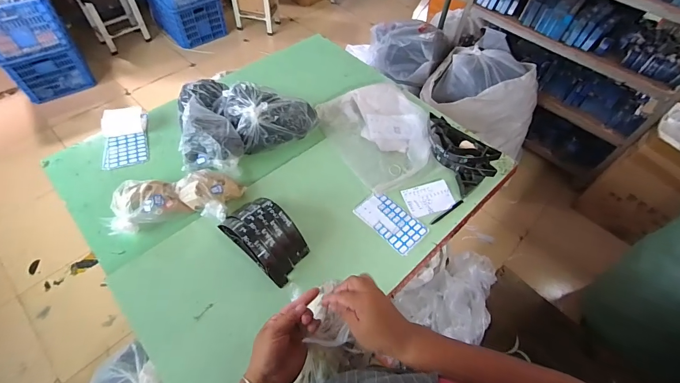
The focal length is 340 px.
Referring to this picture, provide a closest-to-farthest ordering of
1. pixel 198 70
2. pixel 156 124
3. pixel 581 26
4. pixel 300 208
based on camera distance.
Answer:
pixel 300 208
pixel 156 124
pixel 581 26
pixel 198 70

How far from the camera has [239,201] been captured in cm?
102.3

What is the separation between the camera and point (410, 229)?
3.268 feet

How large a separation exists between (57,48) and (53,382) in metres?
1.96

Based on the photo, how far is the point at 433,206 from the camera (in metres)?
1.05

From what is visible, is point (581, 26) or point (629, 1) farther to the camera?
point (581, 26)

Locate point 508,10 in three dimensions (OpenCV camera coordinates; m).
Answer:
(0.869, -0.933, 1.752)

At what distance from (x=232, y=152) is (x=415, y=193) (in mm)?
581

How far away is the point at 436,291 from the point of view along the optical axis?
1059mm

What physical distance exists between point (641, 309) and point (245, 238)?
144.2 cm

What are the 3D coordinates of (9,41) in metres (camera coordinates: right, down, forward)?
(-1.920, -0.872, 1.975)

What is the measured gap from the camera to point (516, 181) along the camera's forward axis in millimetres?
2098

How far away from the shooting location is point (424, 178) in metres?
1.11

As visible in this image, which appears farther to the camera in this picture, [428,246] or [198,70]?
[198,70]

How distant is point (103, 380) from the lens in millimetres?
1155

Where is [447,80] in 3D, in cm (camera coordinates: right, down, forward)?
(60.2, -62.0, 189.5)

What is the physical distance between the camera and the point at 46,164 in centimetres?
106.7

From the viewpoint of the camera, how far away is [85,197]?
3.362 ft

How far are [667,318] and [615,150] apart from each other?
0.90 m

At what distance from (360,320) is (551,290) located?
1725 mm

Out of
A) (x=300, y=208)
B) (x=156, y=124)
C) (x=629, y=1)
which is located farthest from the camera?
(x=629, y=1)

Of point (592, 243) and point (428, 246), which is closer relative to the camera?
point (428, 246)

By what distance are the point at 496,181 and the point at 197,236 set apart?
3.089 ft
